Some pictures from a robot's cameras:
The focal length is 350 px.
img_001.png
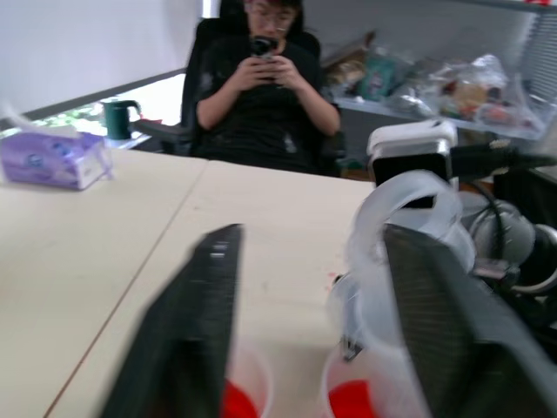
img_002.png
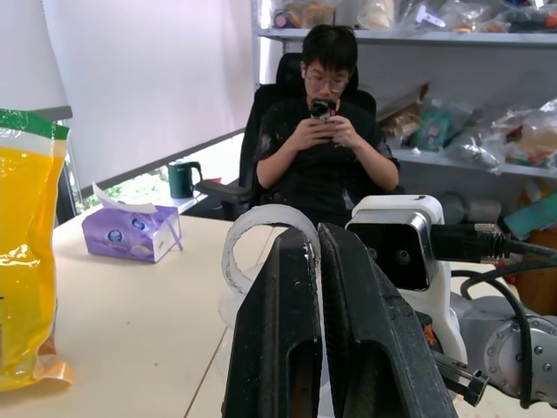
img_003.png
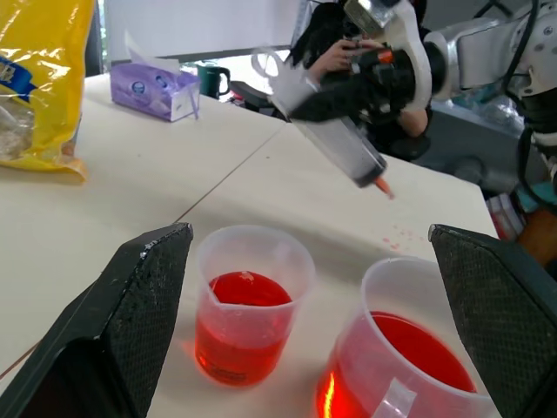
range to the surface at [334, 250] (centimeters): 38.6
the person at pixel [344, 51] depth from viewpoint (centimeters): 92.0
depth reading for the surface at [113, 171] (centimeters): 42.0
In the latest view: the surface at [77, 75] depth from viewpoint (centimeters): 37.7
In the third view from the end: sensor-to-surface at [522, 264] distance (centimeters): 30.7
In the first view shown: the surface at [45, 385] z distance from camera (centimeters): 26.7
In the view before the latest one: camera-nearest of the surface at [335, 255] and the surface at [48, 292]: surface at [335, 255]
